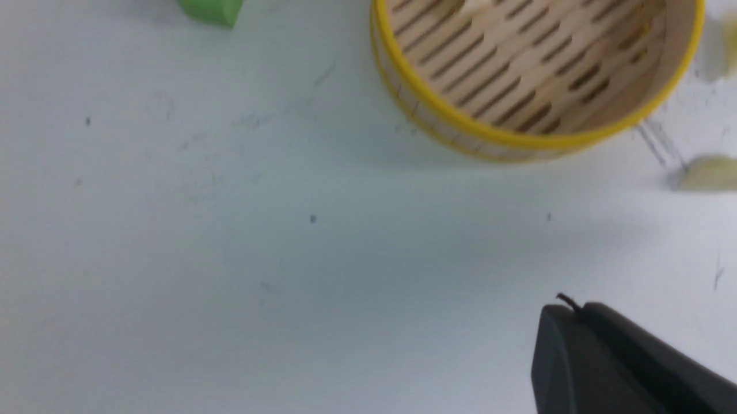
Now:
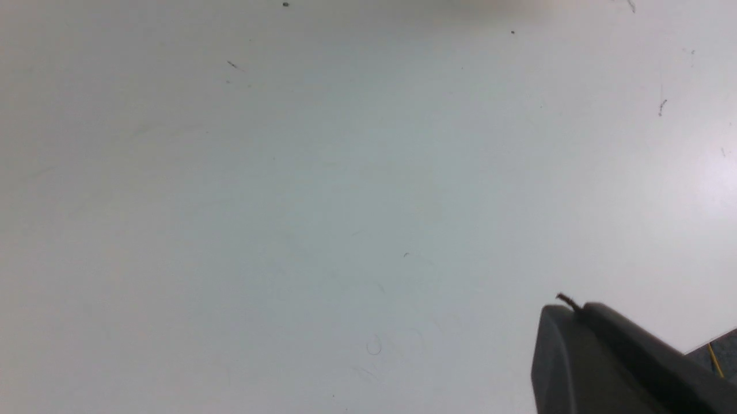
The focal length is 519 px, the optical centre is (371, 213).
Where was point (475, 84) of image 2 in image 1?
[504, 280]
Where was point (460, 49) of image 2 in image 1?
[488, 243]
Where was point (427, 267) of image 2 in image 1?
out of view
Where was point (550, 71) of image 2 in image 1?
[585, 256]
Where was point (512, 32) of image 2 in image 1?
[543, 217]
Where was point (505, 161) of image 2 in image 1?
hidden
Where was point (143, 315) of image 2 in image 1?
out of view
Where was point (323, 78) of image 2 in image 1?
[350, 294]
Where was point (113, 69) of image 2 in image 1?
[156, 311]
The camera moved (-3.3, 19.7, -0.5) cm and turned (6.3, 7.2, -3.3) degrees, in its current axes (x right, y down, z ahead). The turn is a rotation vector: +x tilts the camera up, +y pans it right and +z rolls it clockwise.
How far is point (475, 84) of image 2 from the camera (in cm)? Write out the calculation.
Match in image 1: (504, 280)
Lens distortion: small
Corrected for the turn = (504, 280) rotated by (-6.3, -7.2, 3.3) degrees = (433, 343)
Disparity in y = 343 - 84 = 259 px
Pixels from centre = 343 - 213 = 130 px
Depth = (focal length * move down - pixels from centre * move ahead) / disparity = (519 * 19.7 - 130 * (-0.5)) / 259 = (10224.3 - (-65)) / 259 = 10289.3 / 259 = 39.7 cm
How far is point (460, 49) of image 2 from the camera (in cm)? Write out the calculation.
Match in image 1: (488, 243)
Lens distortion: small
Corrected for the turn = (488, 243) rotated by (-6.3, -7.2, 3.3) degrees = (419, 305)
Disparity in y = 305 - 49 = 256 px
Pixels from centre = 305 - 213 = 92 px
Depth = (focal length * move down - pixels from centre * move ahead) / disparity = (519 * 19.7 - 92 * (-0.5)) / 256 = (10224.3 - (-46)) / 256 = 10270.3 / 256 = 40.1 cm
